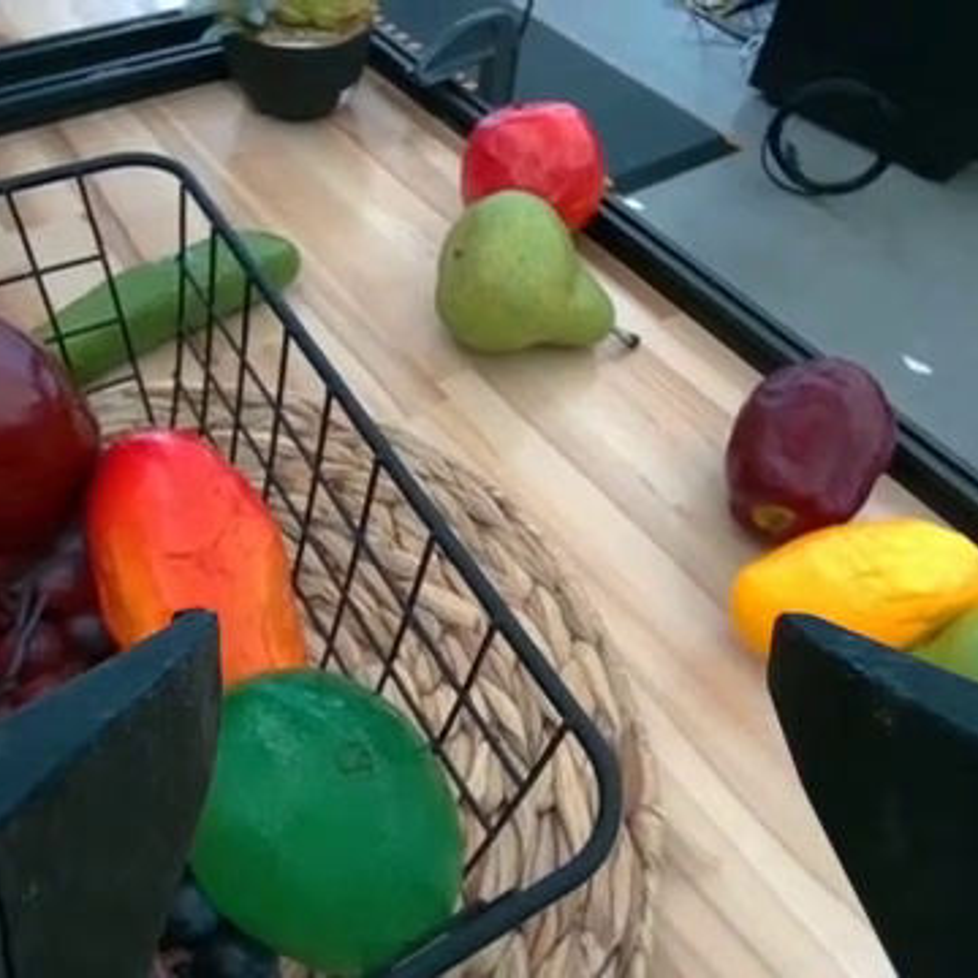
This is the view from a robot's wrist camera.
**Question:** If objects were handed over in order from the top of the image to the bottom, which of the green round fruit at (330, 846) or the red mango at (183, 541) would be handed over last?
**Answer:** the green round fruit

**Question:** After the wrist spins the camera 360 degrees about its viewing axis, where does the red mango appear, left or right?
**Answer:** left

**Question:** With x increasing toward the image's left edge, which of the red mango or the green round fruit at (330, 846) has the smaller x?
**Answer:** the green round fruit

